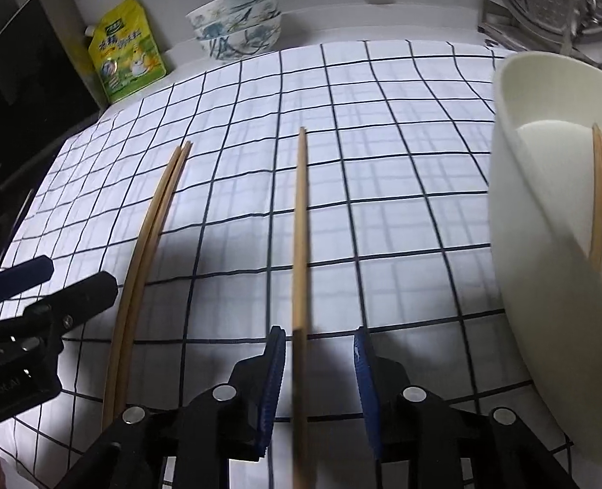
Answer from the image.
Input: closest to cam between point [310, 357] and point [449, 226]?
Output: point [310, 357]
Input: Is point [318, 23] less than 20 centimetres out from the lens? (yes/no)
Output: no
Input: Now find how far point [427, 29] is from point [310, 357]. [centimetres] Roughly is fine.
Output: 50 centimetres
Input: Give the depth of point [499, 376] relative to the camera. [centimetres] Roughly is fine.
Output: 10 centimetres
Input: Which is nearer in depth, point [186, 100] or point [427, 29]?
Output: point [186, 100]
